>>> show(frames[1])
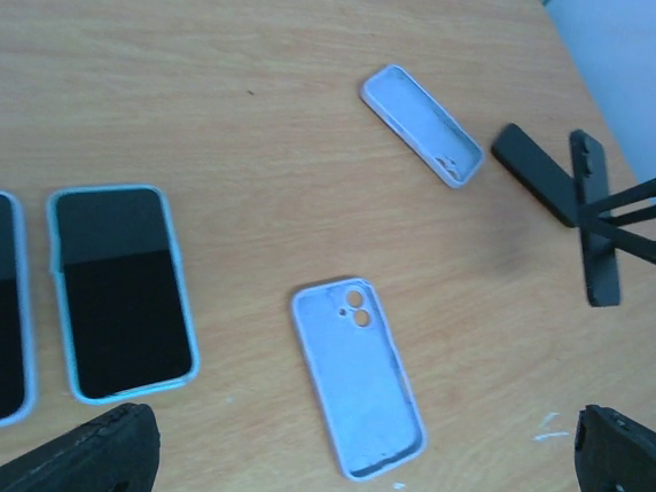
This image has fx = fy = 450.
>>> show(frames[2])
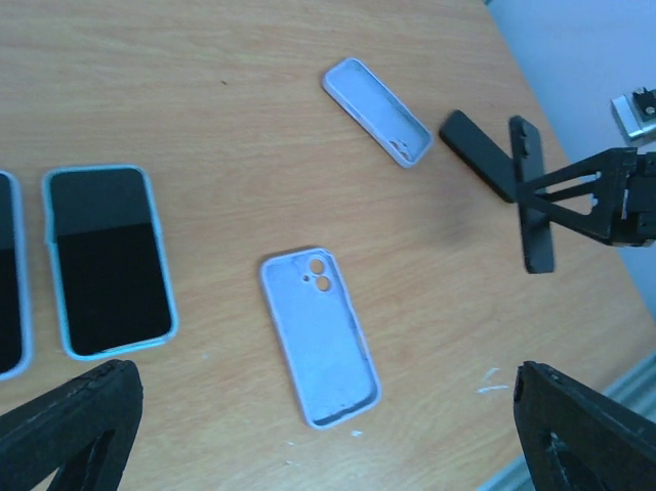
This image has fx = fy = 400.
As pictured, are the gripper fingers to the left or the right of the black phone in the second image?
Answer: Right
